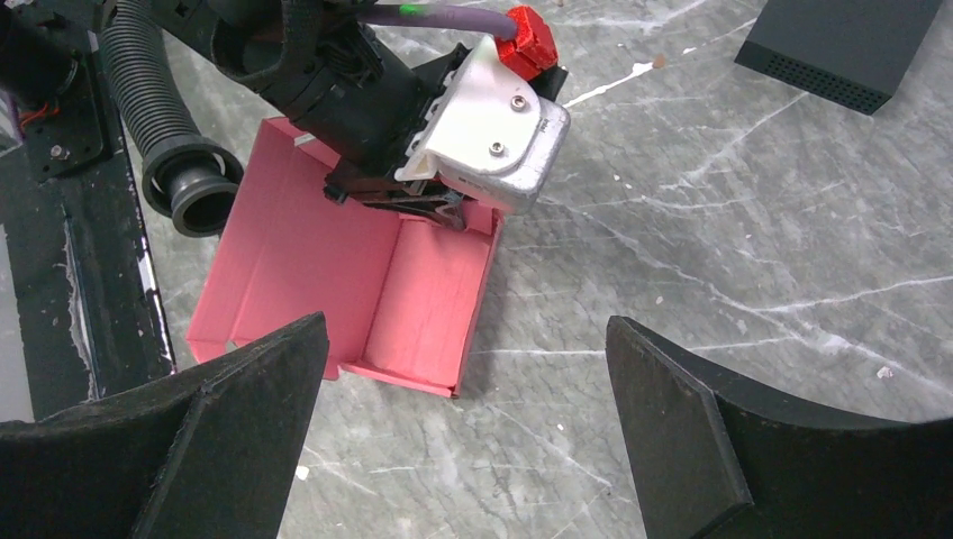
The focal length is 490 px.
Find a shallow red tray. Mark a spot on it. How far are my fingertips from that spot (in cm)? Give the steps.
Where the fingertips would meet: at (466, 328), depth ≈ 14.9 cm
Shallow red tray: at (359, 263), depth ≈ 33.2 cm
Forward = object depth − fingertip depth = 33.2 − 14.9 = 18.3 cm
Right of the fingertips ≈ -8.0 cm
Down from the fingertips ≈ -2.1 cm
Straight-line distance = √(forward² + right² + down²) = √(18.3² + (-8.0)² + (-2.1)²) = 20.1 cm
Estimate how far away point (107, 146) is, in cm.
42.3
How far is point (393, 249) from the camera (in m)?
0.365
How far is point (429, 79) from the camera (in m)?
0.235
